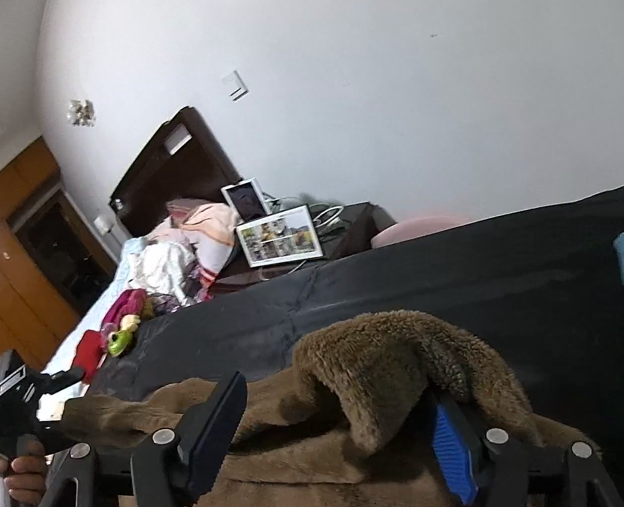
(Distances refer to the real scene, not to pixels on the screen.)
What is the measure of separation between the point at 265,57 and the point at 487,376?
980mm

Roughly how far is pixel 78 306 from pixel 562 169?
433.6cm

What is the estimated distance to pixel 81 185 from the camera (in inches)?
97.61

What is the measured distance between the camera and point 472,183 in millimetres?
739

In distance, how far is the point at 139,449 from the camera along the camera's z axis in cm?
6.1

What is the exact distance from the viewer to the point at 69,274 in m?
3.47

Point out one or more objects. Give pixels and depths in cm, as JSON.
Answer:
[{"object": "tablet", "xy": [246, 201], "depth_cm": 99.9}, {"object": "brown fleece garment", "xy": [376, 357], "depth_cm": 9.3}, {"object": "photo sheet", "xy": [281, 236], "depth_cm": 85.6}, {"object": "black cover", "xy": [477, 281], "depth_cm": 24.8}, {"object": "green toy", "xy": [117, 342], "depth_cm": 52.7}]

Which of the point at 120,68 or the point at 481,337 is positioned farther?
the point at 120,68

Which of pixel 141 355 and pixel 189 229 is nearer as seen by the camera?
pixel 141 355

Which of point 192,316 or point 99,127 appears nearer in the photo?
point 192,316

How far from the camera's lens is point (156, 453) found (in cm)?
6.1

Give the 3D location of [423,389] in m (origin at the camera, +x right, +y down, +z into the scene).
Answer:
(0.039, 0.046, 0.095)

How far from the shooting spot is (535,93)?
1.633ft

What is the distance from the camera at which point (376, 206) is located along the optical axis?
3.162ft

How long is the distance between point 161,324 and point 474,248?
547 mm

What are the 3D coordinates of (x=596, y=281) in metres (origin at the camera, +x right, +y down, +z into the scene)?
(0.231, 0.013, 0.173)

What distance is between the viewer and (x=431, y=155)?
2.491 ft

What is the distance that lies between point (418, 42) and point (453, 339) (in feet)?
2.44
